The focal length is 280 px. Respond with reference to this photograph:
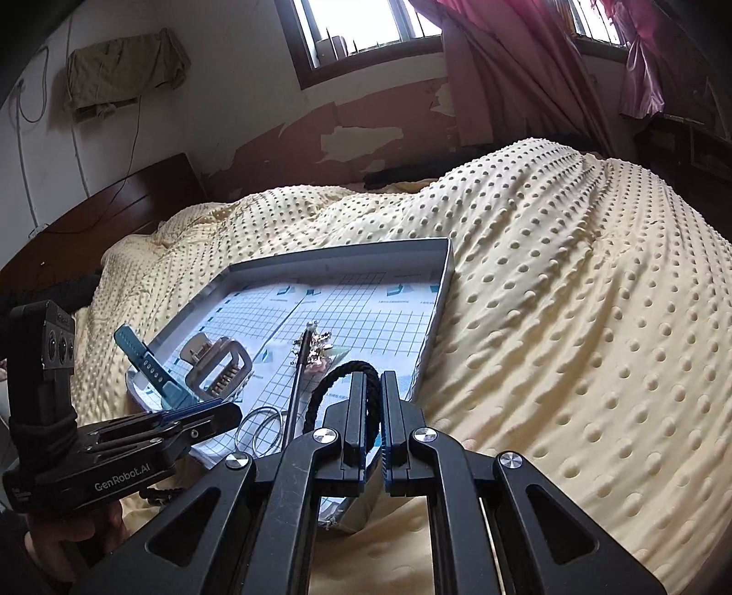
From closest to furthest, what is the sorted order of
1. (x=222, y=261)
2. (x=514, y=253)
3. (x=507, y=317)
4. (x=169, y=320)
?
(x=507, y=317)
(x=514, y=253)
(x=169, y=320)
(x=222, y=261)

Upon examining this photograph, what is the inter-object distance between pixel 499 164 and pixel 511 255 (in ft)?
0.618

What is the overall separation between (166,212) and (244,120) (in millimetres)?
641

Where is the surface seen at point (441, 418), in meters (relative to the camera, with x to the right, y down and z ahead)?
(0.041, 0.061, 0.146)

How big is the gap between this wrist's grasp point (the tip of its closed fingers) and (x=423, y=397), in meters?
0.049

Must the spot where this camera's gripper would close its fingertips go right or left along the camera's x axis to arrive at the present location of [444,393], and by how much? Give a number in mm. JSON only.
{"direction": "right", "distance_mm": 45}

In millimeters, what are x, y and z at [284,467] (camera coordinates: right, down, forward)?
(-22, 42, 64)

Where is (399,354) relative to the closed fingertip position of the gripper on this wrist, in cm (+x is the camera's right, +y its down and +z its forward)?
(2.2, -0.4, 7.2)

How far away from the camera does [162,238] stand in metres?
0.816

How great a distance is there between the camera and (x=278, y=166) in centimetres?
123.1

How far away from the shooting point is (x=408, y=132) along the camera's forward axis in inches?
38.08

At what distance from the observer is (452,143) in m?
0.937

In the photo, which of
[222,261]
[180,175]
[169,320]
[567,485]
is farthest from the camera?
[180,175]

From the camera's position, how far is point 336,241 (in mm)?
375

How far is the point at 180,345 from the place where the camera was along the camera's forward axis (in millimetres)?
323

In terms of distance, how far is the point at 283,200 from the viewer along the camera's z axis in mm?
593

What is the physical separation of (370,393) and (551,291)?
0.159 metres

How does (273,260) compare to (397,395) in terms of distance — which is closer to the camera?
(397,395)

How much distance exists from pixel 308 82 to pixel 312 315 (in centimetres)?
120.9

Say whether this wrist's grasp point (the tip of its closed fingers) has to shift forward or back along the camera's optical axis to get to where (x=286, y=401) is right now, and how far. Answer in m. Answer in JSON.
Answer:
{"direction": "forward", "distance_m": 0.068}

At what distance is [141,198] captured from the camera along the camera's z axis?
3.345 feet

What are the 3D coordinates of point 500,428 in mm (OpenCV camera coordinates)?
(69, 62, 125)

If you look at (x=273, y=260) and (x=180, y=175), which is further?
(x=180, y=175)

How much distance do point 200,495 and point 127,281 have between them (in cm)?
85.3

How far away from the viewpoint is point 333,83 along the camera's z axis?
90.3cm

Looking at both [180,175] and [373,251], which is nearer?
[373,251]

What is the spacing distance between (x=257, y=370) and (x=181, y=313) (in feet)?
0.672
